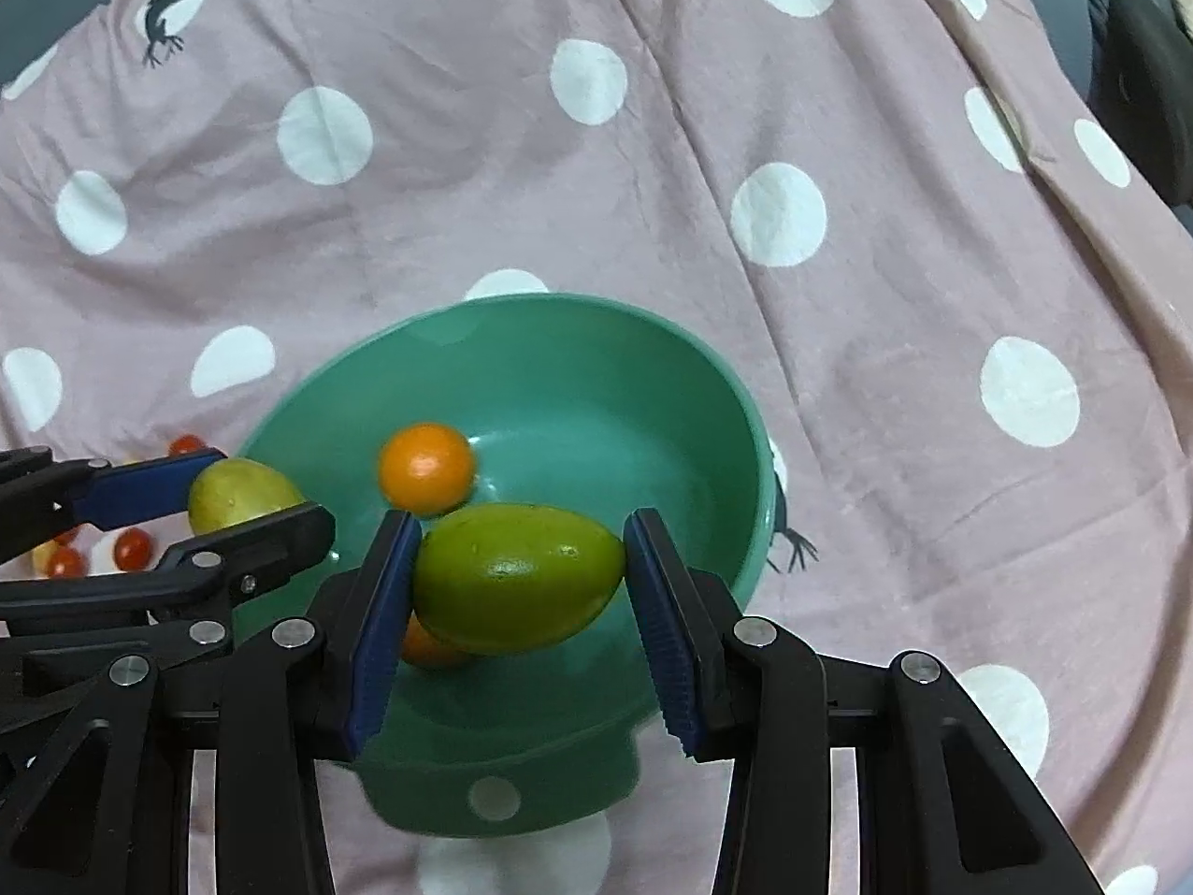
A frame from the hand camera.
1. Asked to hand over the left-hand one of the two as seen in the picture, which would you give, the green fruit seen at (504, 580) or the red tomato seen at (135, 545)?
The red tomato
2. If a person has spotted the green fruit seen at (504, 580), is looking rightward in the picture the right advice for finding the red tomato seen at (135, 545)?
No
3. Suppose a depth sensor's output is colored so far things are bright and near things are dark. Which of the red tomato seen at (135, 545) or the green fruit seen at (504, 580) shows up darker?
The green fruit
